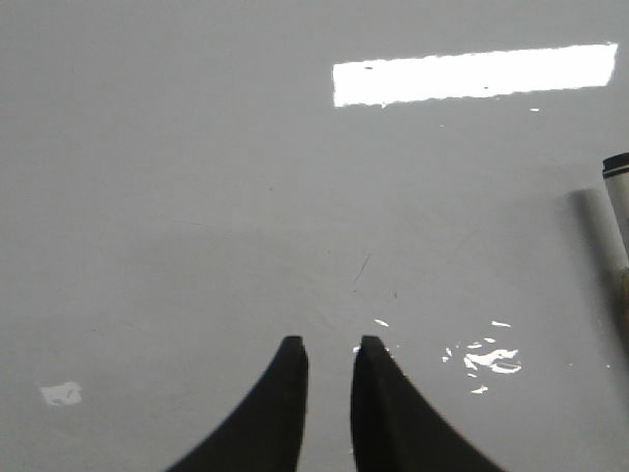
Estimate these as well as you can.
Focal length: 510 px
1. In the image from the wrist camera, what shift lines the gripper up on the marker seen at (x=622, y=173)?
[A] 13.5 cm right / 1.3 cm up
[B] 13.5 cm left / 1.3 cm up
A
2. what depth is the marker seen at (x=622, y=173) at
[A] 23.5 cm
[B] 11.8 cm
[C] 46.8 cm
A
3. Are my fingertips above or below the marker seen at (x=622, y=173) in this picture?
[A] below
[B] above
A
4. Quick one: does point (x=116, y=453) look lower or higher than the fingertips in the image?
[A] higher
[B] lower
B
